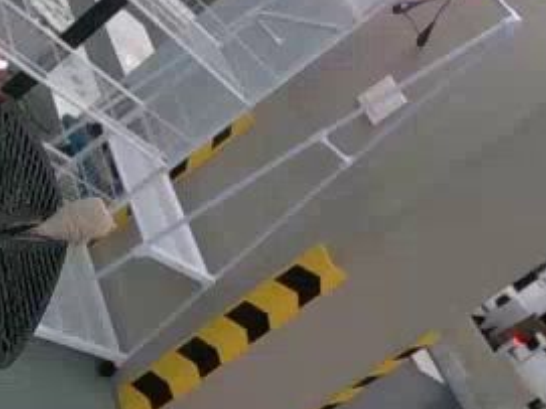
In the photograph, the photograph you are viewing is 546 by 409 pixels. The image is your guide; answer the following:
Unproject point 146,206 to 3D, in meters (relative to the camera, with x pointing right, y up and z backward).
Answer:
(-0.353, -0.007, -2.264)

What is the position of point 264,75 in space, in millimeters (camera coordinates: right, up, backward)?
(-21, 393, -2441)

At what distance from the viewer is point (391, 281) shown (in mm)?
2380

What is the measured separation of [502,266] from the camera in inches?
101.80

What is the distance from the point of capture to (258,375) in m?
2.516

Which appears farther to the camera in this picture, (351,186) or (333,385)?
(333,385)

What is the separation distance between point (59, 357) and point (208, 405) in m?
0.499

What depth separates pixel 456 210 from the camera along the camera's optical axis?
223.5 cm

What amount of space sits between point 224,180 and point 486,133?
2.843 ft

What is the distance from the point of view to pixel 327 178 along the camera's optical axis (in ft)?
7.073

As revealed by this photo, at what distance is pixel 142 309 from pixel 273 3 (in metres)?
1.028

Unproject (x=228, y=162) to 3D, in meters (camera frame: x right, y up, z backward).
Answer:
(-0.139, 0.135, -2.582)

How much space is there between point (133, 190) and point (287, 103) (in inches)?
25.78

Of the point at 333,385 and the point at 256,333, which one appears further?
the point at 333,385

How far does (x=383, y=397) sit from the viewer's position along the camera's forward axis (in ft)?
15.670

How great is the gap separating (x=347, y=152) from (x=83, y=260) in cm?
95.5

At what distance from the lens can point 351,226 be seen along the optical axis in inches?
87.44

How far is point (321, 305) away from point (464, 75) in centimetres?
78.0

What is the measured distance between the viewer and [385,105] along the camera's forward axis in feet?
7.547

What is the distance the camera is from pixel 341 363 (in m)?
2.668
